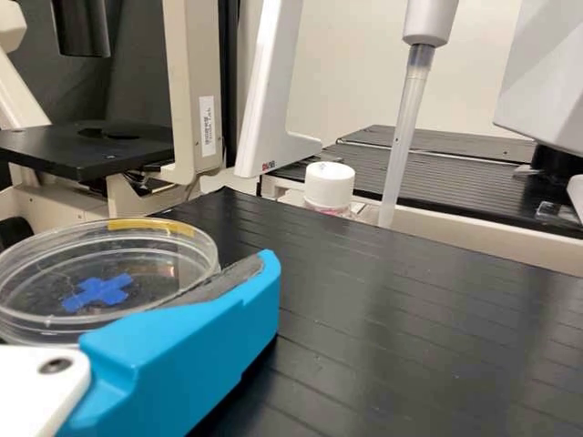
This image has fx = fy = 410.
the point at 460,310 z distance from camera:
205 millimetres.
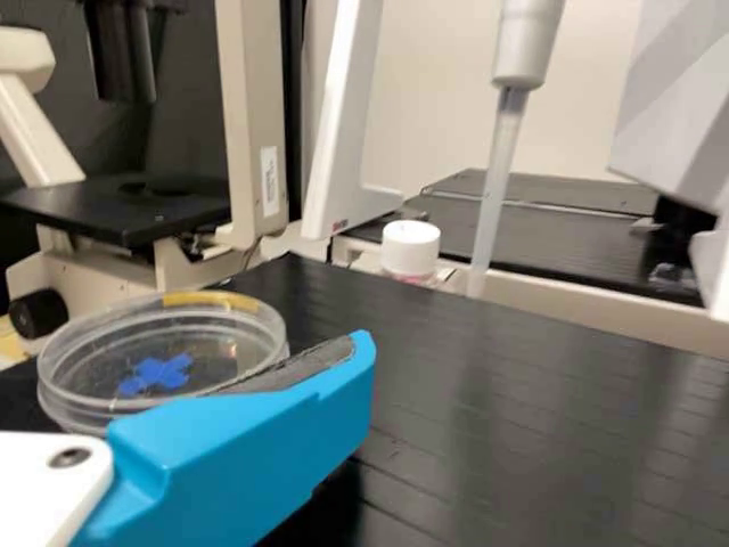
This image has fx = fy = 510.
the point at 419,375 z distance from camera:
238 millimetres.
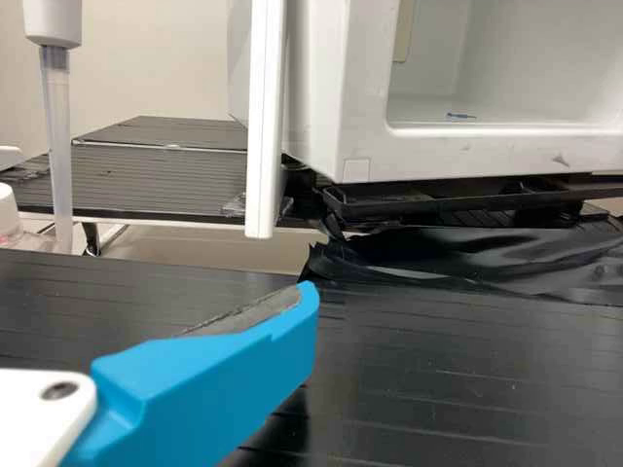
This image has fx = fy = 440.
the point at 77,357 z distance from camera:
199 millimetres.
